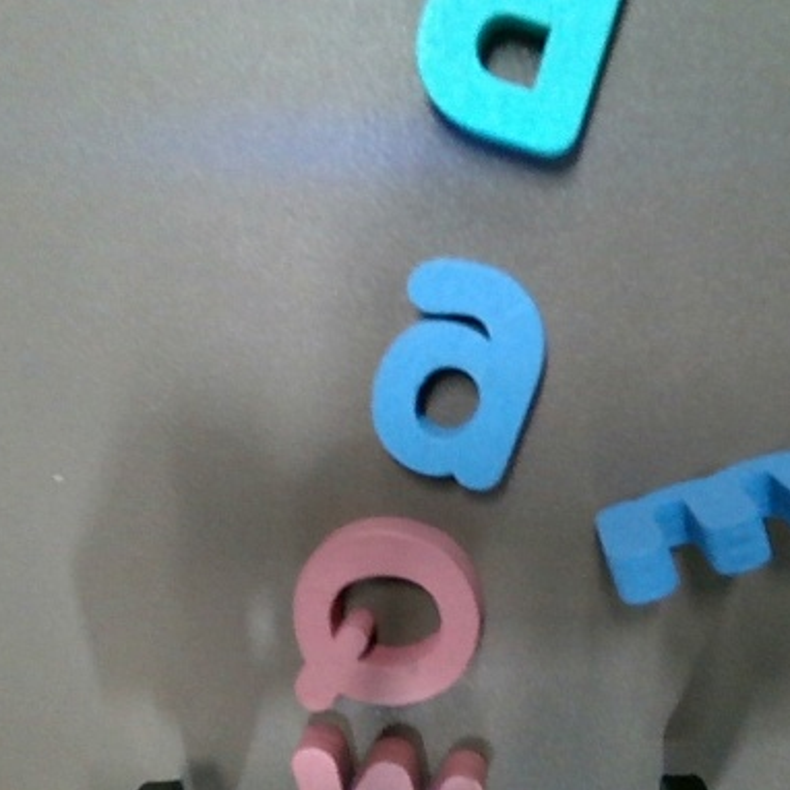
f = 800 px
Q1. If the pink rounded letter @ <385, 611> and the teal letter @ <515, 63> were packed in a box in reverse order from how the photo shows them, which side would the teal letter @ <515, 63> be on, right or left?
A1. Left

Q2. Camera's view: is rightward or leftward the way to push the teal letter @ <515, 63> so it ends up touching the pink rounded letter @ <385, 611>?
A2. Leftward

